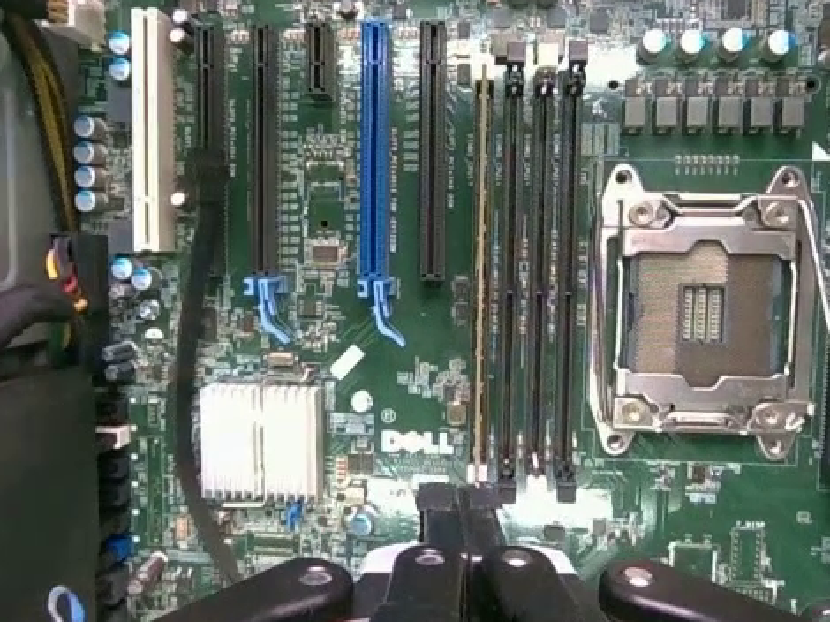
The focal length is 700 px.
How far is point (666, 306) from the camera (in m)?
0.24
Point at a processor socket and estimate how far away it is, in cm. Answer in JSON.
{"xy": [703, 301], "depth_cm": 24.3}
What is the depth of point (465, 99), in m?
0.25
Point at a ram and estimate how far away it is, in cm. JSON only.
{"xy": [484, 274], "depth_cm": 25.1}
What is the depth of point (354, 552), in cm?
26.4
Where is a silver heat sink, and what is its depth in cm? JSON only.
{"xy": [262, 440], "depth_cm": 25.7}
